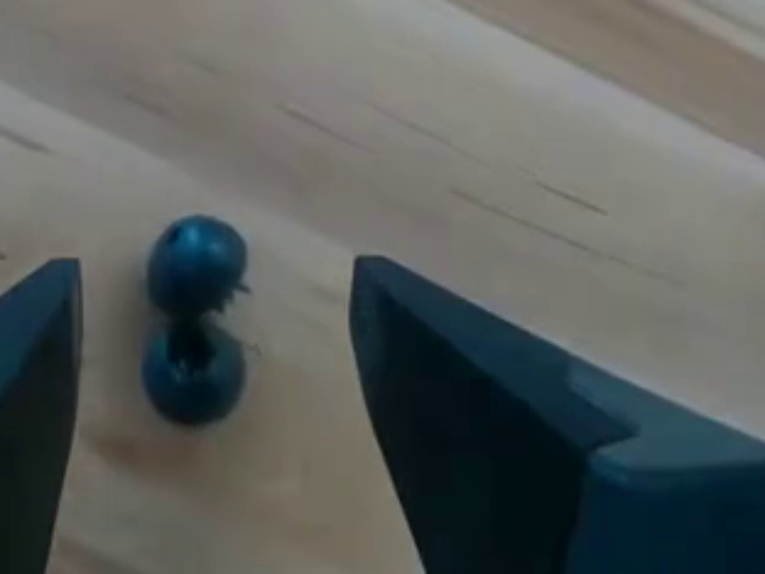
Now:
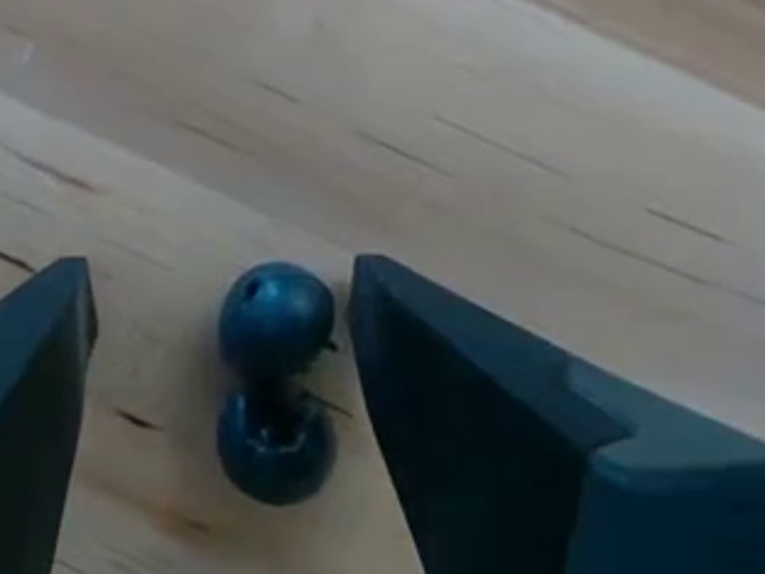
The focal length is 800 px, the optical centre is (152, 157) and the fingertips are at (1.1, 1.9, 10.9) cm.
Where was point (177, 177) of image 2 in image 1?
[119, 141]
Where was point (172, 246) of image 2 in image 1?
[111, 200]
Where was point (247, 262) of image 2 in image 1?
[174, 215]
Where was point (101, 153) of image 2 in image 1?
[55, 119]
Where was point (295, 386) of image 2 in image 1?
[209, 322]
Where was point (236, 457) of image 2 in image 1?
[158, 384]
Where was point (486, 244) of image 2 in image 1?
[392, 207]
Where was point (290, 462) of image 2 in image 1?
[203, 388]
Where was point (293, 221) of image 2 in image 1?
[221, 182]
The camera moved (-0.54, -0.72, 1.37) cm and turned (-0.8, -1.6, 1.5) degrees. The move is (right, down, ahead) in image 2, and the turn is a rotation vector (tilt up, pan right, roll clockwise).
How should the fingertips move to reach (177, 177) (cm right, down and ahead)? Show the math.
Same point in image 1: (119, 141)
Lens distortion: small
With the camera's turn undone = (119, 141) rotated by (0.8, 1.6, -1.5) degrees = (141, 130)
Parallax in y = 130 - 177 = -47 px
Pixels from centre = 130 - 157 = -27 px
Depth = (focal length * move down - pixels from centre * move ahead) / parallax = (800 * (-0.72) - (-27) * 1.37) / (-47) = (-576 - (-36.99)) / (-47) = -539.01 / (-47) = 11.5 cm
Right of the camera = (x - centre x) * depth / focal length = (177 - 152) * 11.5 / 800 = 0.4 cm
Down from the camera = (y - centre y) * depth / focal length = (177 - 157) * 11.5 / 800 = 0.3 cm
From the fingertips = (right, down, depth) - fingertips = (0.4, 0.3, 11.5) - (1.1, 1.9, 10.9) = (-0.7, -1.6, 0.6) cm
Would closing now pinch that exact spot? maybe
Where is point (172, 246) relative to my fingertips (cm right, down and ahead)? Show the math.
Same point in image 1: (111, 200)
Lens distortion: small
With the camera's turn undone = (111, 200) rotated by (0.8, 1.6, -1.5) degrees = (134, 190)
Parallax in y = 190 - 246 = -56 px
Pixels from centre = 190 - 157 = 33 px
Depth = (focal length * move down - pixels from centre * move ahead) / parallax = (800 * (-0.72) - 33 * 1.37) / (-56) = (-576 - 45.21) / (-56) = -621.21 / (-56) = 11.1 cm
Right of the camera = (x - centre x) * depth / focal length = (172 - 152) * 11.1 / 800 = 0.3 cm
Down from the camera = (y - centre y) * depth / focal length = (246 - 157) * 11.1 / 800 = 1.2 cm
From the fingertips = (right, down, depth) - fingertips = (0.3, 1.2, 11.1) - (1.1, 1.9, 10.9) = (-0.8, -0.7, 0.2) cm
Would closing now pinch that exact spot? yes
